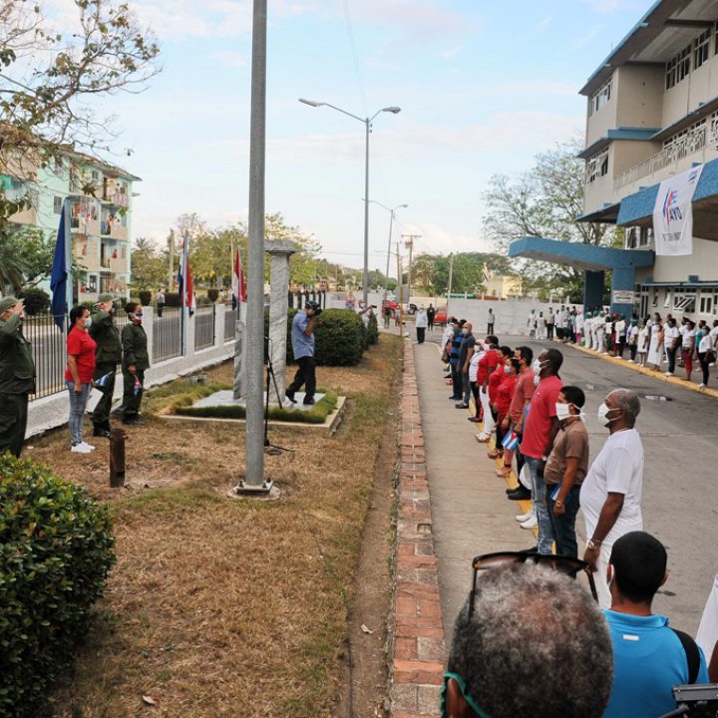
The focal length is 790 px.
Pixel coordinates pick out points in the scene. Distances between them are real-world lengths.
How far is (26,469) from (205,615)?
4.56 feet

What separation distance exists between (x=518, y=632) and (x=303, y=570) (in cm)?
436

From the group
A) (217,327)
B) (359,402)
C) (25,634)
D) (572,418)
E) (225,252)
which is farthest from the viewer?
(225,252)

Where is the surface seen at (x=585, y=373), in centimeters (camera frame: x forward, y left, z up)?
(2288, -657, -42)

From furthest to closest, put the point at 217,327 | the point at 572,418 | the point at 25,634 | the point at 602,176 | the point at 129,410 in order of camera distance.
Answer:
1. the point at 602,176
2. the point at 217,327
3. the point at 129,410
4. the point at 572,418
5. the point at 25,634

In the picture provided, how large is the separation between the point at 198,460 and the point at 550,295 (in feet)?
194

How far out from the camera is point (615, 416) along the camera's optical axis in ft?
15.6

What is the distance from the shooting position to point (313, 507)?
7.38 m

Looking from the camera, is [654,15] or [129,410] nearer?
[129,410]

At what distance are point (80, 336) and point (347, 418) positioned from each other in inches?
197

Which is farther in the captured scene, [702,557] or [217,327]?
[217,327]

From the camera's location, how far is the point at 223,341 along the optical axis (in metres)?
19.9

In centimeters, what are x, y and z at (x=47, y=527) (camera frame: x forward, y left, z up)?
(384, 151, -82)

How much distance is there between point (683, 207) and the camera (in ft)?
58.1

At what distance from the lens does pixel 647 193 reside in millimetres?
22781

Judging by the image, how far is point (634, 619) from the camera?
2.58 m

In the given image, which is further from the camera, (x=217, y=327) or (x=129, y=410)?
(x=217, y=327)

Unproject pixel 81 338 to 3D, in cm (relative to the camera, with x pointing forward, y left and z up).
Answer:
(885, 311, 23)

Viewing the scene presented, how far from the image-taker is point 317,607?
5.20 meters

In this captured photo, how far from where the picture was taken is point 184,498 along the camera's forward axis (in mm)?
7145

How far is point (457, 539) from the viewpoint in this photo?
726 cm

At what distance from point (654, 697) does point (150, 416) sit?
9671mm

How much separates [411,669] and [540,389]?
2752mm
